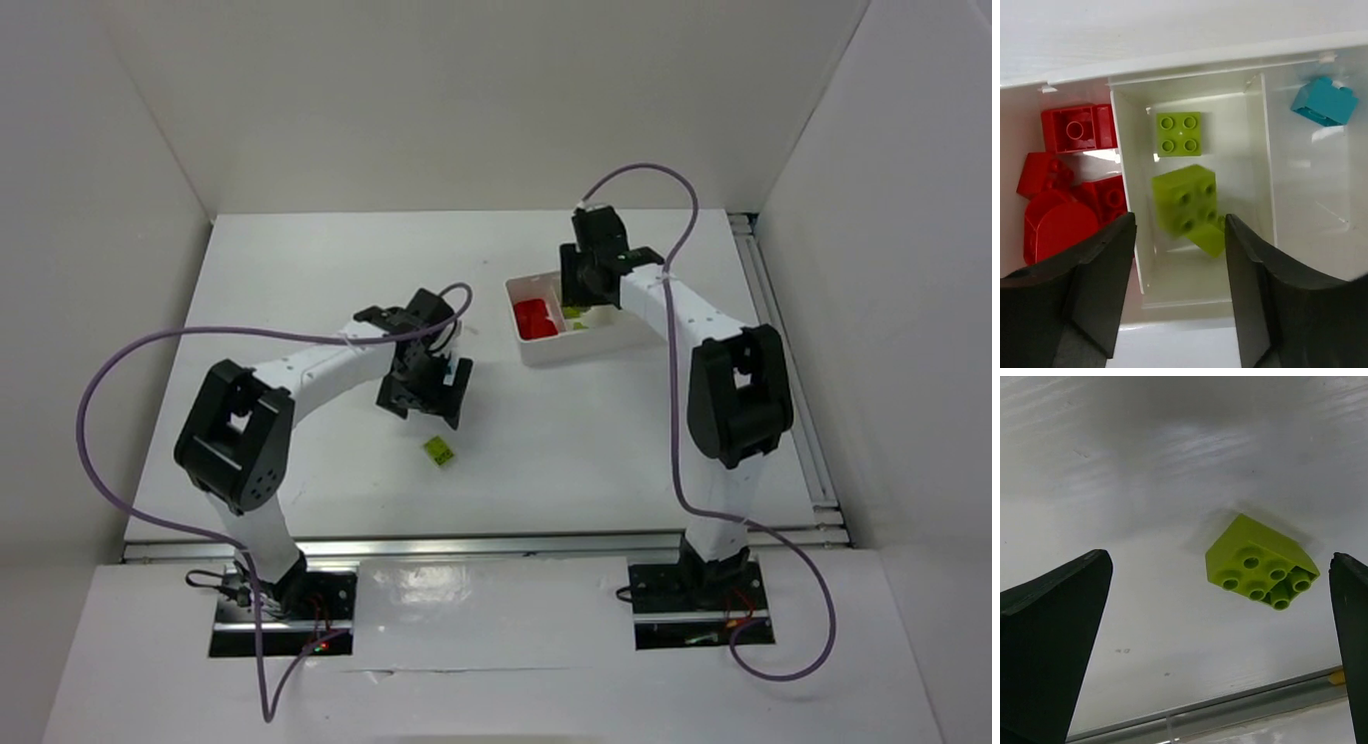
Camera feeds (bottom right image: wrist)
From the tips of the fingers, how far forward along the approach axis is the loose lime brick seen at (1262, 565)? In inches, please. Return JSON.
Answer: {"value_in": 0.7}
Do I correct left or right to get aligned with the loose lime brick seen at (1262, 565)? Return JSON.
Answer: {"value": "right"}
